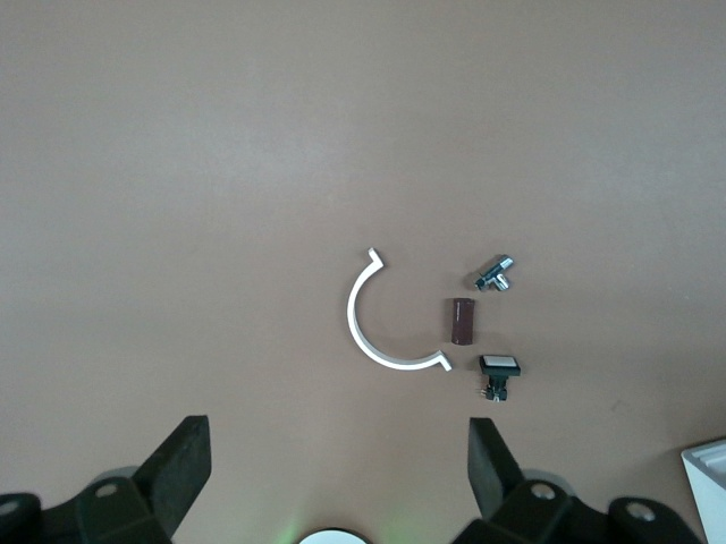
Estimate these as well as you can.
distance from the white rectangular cap seen at (499, 360) to the surface at (301, 286) is roughly 30 centimeters
Measured in 3D, the distance from the surface at (83, 333) to the surface at (567, 238) is 73 centimeters.
Taking depth into account, the surface at (535, 99) and the surface at (87, 178) are 64 centimeters apart.
From the lens, the surface at (87, 178) is about 64 centimeters away.
Looking through the camera, the white rectangular cap seen at (499, 360) is about 61 centimeters away.
